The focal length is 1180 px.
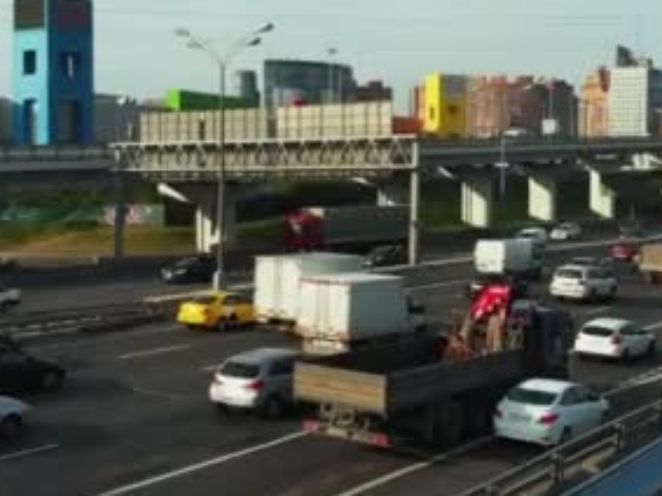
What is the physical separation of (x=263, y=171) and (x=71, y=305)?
28789mm

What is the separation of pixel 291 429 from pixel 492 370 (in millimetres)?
4467

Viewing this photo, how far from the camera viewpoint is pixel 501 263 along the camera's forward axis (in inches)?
2344

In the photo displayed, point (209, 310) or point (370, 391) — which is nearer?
point (370, 391)

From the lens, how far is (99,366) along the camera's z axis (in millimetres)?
33475

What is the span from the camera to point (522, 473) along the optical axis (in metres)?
18.0

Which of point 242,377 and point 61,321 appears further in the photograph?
point 61,321

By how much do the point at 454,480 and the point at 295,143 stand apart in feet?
179

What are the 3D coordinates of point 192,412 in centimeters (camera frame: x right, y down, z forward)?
(-313, 374, 2706)

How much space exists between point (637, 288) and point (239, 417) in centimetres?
3475

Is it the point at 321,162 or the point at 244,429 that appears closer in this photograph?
the point at 244,429

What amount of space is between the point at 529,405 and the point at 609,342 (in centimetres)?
1211

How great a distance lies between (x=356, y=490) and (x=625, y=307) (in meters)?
31.1

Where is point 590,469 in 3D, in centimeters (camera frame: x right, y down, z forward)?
(446, 379, 2034)

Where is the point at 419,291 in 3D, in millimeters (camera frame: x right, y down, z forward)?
(4088, 1983, 54362)

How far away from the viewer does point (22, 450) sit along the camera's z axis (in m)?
23.2

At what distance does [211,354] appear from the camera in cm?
3562

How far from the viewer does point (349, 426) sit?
23175 millimetres

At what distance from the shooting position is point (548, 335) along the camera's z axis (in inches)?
1117

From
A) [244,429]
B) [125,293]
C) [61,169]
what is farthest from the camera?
[61,169]

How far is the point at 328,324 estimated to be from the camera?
33.9 m

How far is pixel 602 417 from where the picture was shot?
82.6 ft

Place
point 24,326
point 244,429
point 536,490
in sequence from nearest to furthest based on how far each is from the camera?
point 536,490
point 244,429
point 24,326
